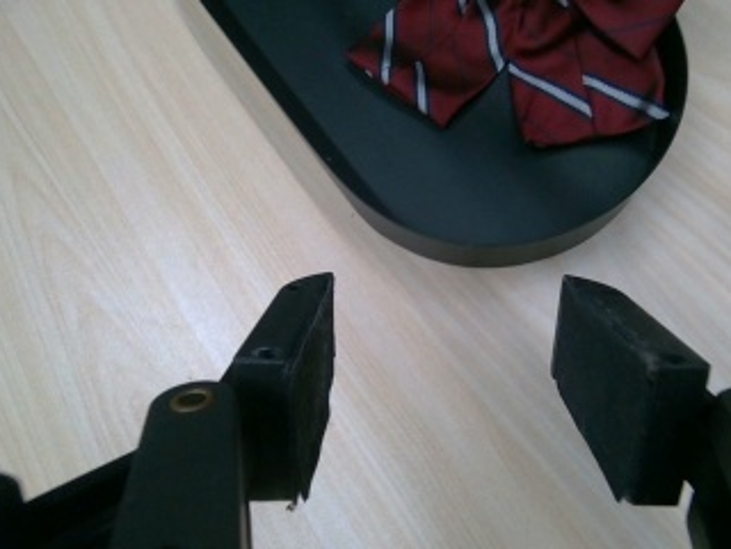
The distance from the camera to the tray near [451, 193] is 21.7 cm.
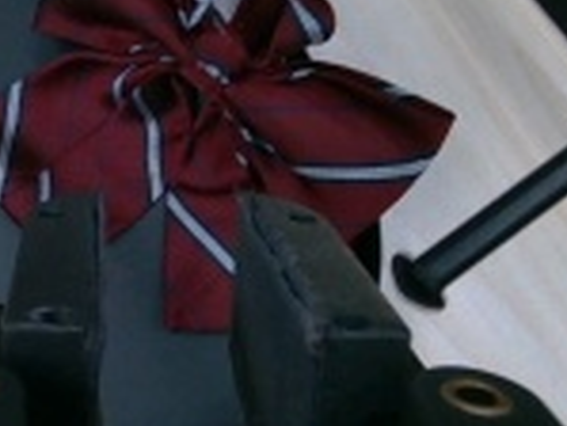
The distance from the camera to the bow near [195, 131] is 26.4 cm.
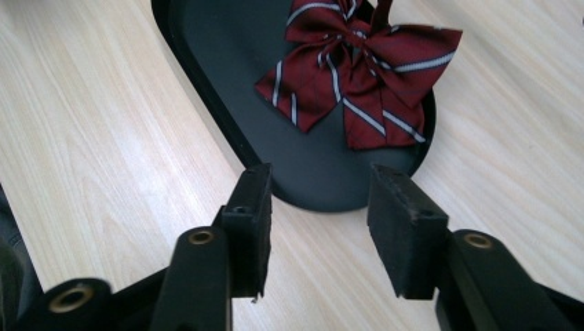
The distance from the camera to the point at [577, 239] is 21.7 cm.
